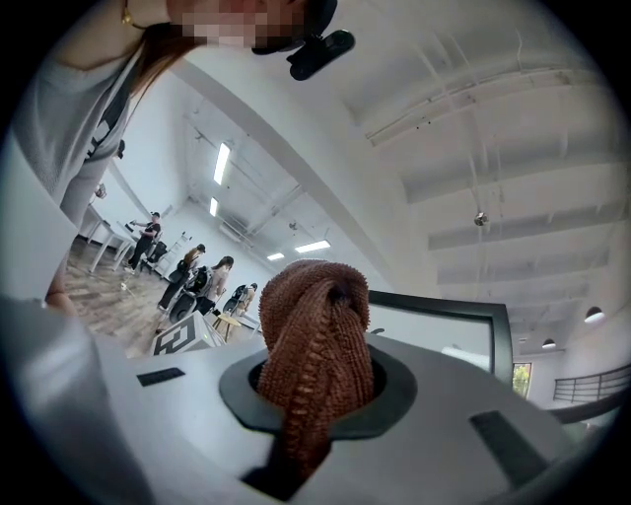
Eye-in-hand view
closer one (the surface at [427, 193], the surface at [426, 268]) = the surface at [427, 193]
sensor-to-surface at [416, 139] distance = 1.52 m
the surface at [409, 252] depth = 2.69 m
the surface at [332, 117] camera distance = 1.57 m
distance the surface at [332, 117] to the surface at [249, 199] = 2.78 m
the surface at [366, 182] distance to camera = 1.85 m
